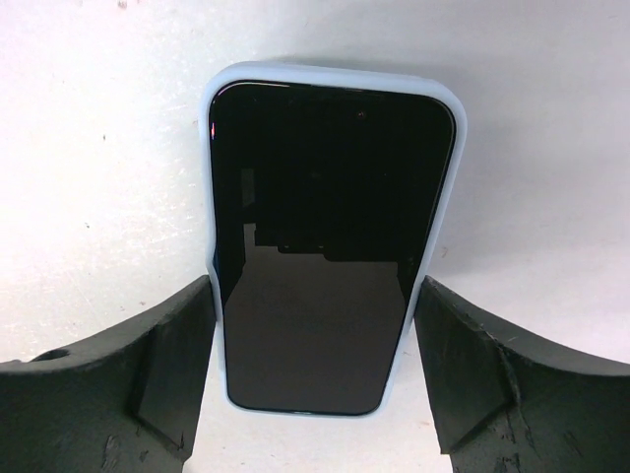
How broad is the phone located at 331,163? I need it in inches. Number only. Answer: 2.8
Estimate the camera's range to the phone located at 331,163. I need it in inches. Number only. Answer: 4.4
